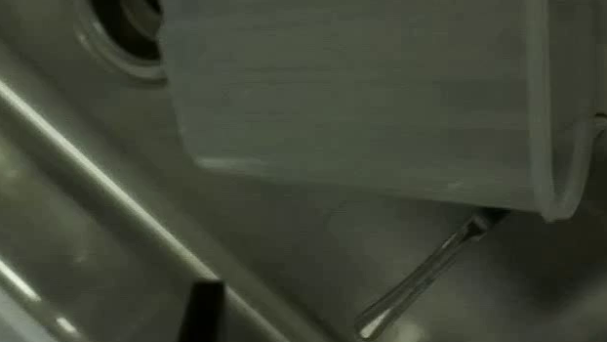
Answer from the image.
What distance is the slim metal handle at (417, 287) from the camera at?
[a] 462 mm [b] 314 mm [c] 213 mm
a

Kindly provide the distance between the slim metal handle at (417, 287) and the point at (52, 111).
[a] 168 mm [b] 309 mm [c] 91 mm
b

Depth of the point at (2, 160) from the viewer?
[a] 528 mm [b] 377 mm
a

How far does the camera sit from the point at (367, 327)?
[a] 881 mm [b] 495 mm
b

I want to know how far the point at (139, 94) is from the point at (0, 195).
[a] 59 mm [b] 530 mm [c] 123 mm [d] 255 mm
c

